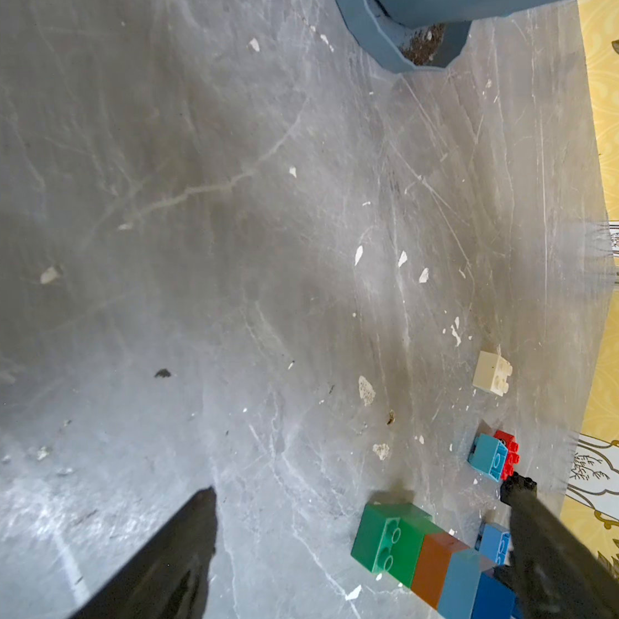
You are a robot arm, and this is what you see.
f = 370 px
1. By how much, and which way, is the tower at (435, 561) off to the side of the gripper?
right: 0.049 m
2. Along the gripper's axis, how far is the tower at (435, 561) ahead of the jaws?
0.075 m
